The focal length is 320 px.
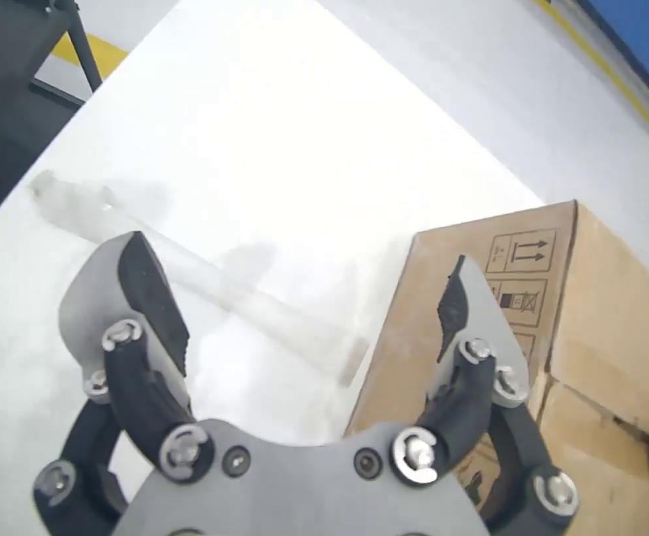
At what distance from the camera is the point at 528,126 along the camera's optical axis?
1.46 meters

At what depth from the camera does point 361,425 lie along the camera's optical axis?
0.970 feet

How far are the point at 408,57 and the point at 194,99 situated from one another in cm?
122.0

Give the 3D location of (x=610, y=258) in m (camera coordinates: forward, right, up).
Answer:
(0.220, 0.197, 0.006)

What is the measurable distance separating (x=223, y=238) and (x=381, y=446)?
0.24m

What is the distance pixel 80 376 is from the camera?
22.2cm

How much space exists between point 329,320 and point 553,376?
0.18 metres

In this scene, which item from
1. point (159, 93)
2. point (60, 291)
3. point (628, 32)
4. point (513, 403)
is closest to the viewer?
point (513, 403)

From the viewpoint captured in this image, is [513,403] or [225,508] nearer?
[225,508]

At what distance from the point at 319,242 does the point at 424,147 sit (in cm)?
18.4

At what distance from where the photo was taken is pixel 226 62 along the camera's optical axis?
0.28m

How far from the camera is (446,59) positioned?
126.4 cm

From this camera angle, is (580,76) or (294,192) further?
(580,76)

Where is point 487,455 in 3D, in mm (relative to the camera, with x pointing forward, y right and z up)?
(194, 95, -110)

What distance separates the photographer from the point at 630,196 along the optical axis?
1.85 m

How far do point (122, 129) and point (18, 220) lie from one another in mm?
105

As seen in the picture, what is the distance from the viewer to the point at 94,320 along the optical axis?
7.9 centimetres

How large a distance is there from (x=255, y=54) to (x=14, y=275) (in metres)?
0.28

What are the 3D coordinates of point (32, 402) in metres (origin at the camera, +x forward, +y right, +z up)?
(0.208, -0.209, -0.098)

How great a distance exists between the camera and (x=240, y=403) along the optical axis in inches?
10.67

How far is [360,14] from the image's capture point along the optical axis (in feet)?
3.58

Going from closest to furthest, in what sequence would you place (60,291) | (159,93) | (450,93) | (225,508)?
1. (225,508)
2. (60,291)
3. (159,93)
4. (450,93)
